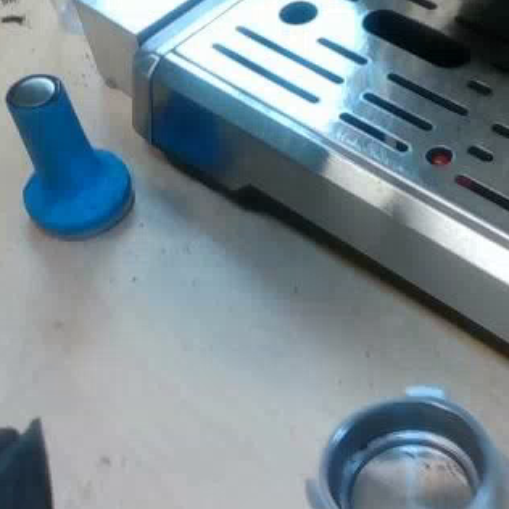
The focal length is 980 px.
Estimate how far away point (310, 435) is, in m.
0.383
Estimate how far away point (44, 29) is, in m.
0.565
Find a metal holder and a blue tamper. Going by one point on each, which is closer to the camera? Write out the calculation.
Metal holder: at (409, 480), depth ≈ 35.3 cm
Blue tamper: at (71, 165), depth ≈ 44.1 cm
Comparison: 35.3 < 44.1
Closer: metal holder
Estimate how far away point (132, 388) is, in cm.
40.4
